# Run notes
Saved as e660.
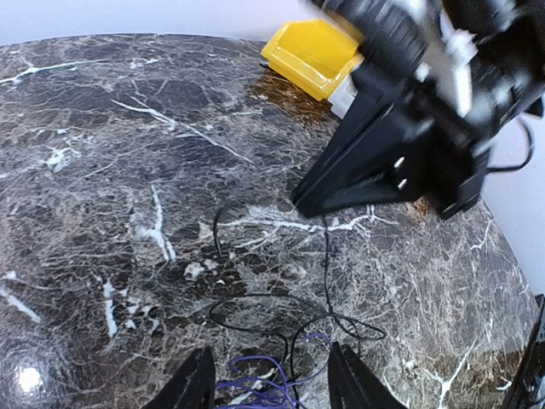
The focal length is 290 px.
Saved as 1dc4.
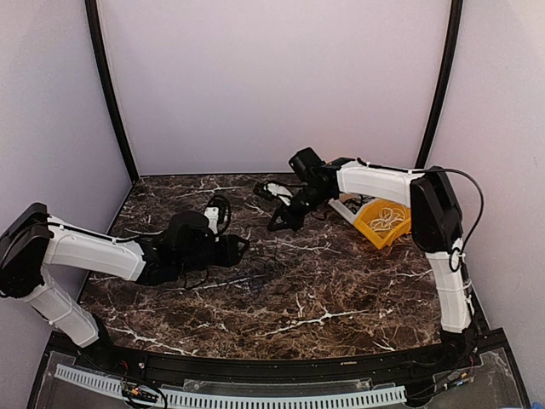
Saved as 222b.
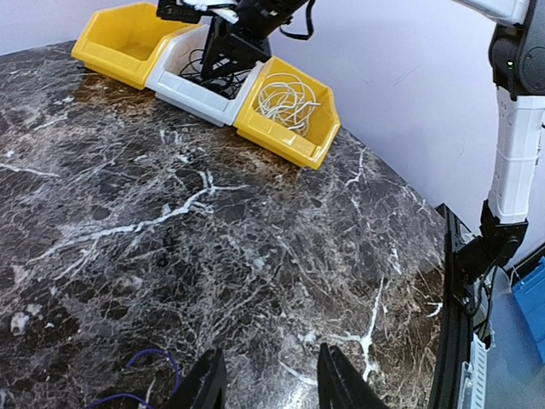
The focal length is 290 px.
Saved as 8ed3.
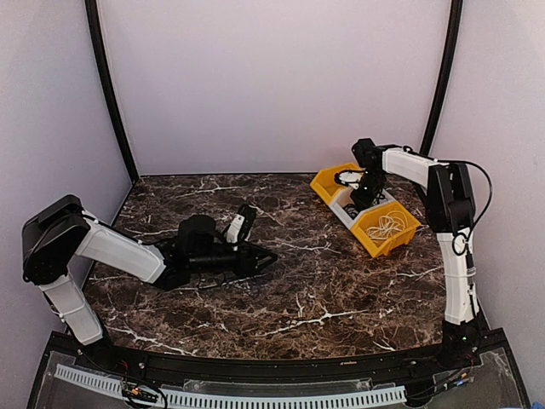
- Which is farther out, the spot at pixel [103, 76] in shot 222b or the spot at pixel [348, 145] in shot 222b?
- It's the spot at pixel [348, 145] in shot 222b.
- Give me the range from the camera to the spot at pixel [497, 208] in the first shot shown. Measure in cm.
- Looks like 53.3 centimetres.
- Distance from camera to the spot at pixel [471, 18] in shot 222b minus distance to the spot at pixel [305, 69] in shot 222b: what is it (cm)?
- Depth difference is -22.7 centimetres.
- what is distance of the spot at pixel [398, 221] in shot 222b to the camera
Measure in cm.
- It's about 43.6 centimetres away.
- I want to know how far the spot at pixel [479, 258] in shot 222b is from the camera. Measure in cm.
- Around 38.9 centimetres.
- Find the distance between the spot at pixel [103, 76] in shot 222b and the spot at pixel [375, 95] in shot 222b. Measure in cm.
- Roughly 53.4 centimetres.
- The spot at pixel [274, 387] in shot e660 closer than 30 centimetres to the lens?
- yes
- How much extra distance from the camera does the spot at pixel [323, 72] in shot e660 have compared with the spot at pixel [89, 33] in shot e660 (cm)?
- By about 14.7 centimetres.
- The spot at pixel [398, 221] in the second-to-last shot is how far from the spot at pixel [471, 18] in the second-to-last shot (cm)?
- roughly 45.1 centimetres
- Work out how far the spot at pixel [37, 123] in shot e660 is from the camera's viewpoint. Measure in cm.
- 22.2 centimetres or so.
